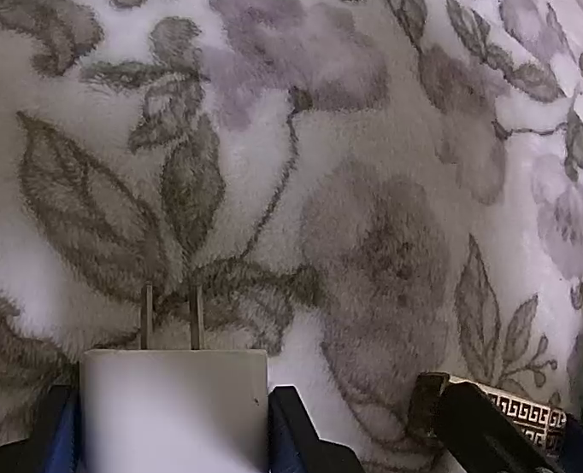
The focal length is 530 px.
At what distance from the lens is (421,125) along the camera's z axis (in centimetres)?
18.9

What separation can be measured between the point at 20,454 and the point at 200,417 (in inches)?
1.51

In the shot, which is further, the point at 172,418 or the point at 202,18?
the point at 202,18

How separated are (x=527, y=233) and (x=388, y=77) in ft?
0.30

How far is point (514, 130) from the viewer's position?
0.723ft

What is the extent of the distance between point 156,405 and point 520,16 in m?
0.25

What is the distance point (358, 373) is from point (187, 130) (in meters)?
0.09

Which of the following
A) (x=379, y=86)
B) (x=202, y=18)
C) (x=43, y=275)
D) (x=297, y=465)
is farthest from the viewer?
(x=379, y=86)

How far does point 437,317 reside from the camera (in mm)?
177

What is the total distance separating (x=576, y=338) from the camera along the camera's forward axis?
0.23 metres

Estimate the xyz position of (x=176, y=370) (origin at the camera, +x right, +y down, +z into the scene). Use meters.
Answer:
(-0.023, 0.028, 0.104)

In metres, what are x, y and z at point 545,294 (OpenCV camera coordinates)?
(0.115, 0.024, 0.215)

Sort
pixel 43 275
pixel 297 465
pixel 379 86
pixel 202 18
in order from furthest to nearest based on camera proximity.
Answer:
1. pixel 379 86
2. pixel 202 18
3. pixel 43 275
4. pixel 297 465

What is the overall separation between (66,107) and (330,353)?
0.333 feet

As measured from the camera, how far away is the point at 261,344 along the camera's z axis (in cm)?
14.2

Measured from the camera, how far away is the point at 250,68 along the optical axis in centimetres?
15.6

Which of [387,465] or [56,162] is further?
[387,465]

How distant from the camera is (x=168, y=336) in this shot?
5.10 inches

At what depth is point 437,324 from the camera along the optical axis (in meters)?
0.18

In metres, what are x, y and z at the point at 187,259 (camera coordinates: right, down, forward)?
(-0.027, 0.006, 0.135)

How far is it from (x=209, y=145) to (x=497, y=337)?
132 mm

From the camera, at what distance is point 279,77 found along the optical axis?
161 millimetres

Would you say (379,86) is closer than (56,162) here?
No
